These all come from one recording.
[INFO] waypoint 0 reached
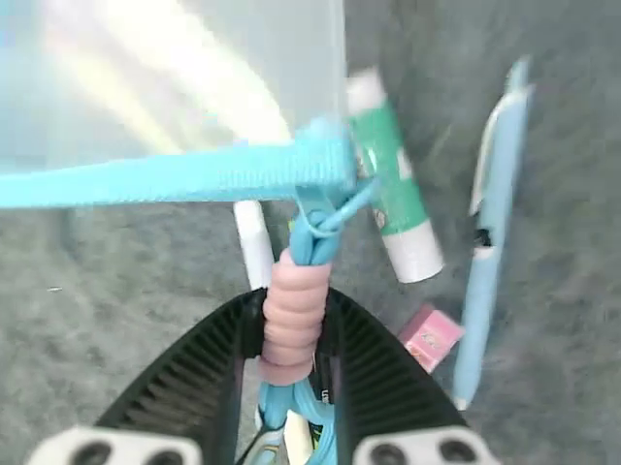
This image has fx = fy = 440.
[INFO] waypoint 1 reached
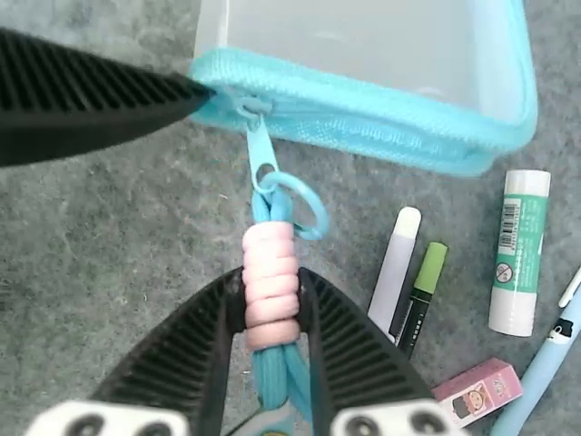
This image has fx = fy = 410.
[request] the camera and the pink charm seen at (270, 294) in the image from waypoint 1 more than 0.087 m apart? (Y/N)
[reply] Y.
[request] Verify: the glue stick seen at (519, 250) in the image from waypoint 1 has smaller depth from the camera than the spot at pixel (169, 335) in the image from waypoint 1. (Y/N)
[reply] N.
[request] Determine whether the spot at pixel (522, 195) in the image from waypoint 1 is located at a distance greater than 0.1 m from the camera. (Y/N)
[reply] Y.
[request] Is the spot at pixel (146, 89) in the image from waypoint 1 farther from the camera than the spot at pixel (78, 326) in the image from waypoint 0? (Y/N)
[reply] N.
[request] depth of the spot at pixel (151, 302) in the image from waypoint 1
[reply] 0.199 m.
